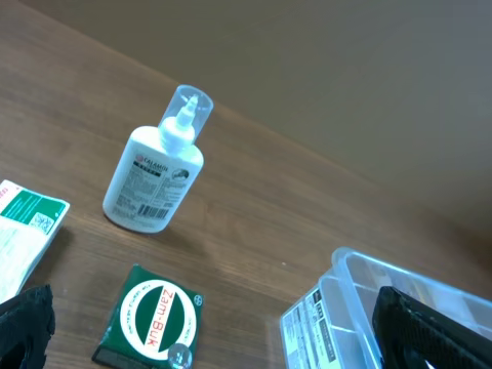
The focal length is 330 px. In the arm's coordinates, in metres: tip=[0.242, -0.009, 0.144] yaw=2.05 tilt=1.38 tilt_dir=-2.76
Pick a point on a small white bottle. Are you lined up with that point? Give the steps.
Small white bottle: at (161, 162)
Where the gripper would land if lowered straight down: below the picture
Offset right in the picture ≈ -0.010 m
Offset up in the picture ≈ 0.159 m
Picture right, in the arm's axes = (cos(yaw), sin(yaw)) = (cos(2.05), sin(2.05)) = (-0.461, 0.887)
Picture up, in the arm's axes = (-sin(yaw), cos(yaw)) = (-0.887, -0.461)
Move = offset right × picture right + offset up × picture up = -0.010 × (-0.461, 0.887) + 0.159 × (-0.887, -0.461) = (-0.136, -0.082) m
Target = tip + move = (0.242, -0.009) + (-0.136, -0.082) = (0.106, -0.091) m
Length of the move = √((-0.136)² + (-0.082)²) = 0.159 m
Lined up (within 0.02 m)? 0.159 ≥ 0.02, so no
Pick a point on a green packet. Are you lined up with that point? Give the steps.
Green packet: at (157, 312)
Where the gripper would land if lowered straight down: below the picture
Offset right in the picture ≈ 0.024 m
Offset up in the picture ≈ 0.073 m
Picture right, in the arm's axes = (cos(yaw), sin(yaw)) = (cos(2.05), sin(2.05)) = (-0.461, 0.887)
Picture up, in the arm's axes = (-sin(yaw), cos(yaw)) = (-0.887, -0.461)
Move = offset right × picture right + offset up × picture up = 0.024 × (-0.461, 0.887) + 0.073 × (-0.887, -0.461) = (-0.076, -0.012) m
Target = tip + move = (0.242, -0.009) + (-0.076, -0.012) = (0.166, -0.021) m
Length of the move = √((-0.076)² + (-0.012)²) = 0.077 m
Lined up (within 0.02 m)? 0.077 ≥ 0.02, so no
